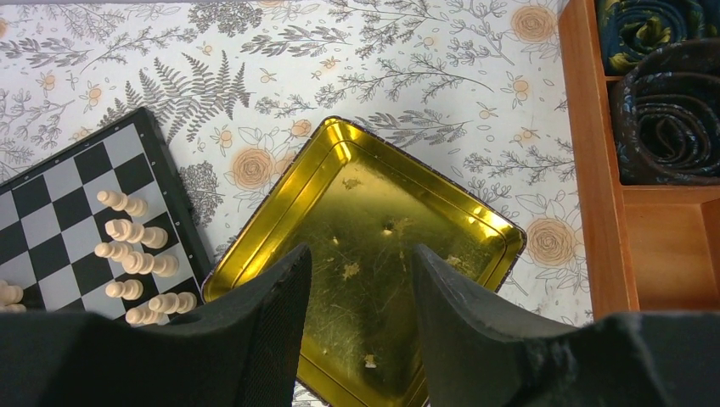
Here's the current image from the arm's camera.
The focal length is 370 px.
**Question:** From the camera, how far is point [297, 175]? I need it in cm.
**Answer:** 28.6

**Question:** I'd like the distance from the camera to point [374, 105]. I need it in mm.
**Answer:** 335

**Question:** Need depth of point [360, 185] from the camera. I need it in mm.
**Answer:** 316

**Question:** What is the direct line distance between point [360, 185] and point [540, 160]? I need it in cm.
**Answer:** 15.3

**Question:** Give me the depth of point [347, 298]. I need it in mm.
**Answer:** 295

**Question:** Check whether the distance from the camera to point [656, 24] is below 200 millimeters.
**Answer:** no

